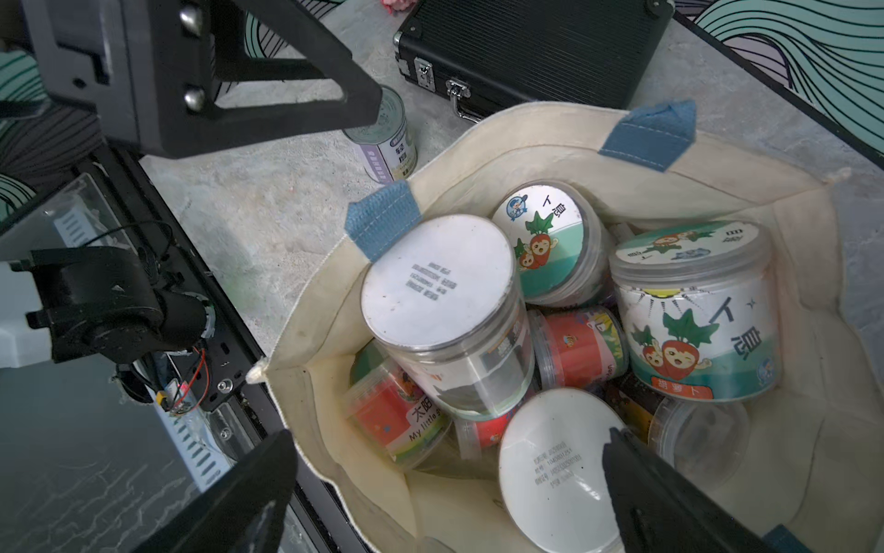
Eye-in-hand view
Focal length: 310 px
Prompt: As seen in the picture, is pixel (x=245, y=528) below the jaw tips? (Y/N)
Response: Y

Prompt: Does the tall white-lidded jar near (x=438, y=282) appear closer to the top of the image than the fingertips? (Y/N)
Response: Y

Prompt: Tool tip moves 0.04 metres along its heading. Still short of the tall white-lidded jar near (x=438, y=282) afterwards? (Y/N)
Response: Y

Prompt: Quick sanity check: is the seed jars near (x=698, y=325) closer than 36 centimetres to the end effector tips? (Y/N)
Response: Y

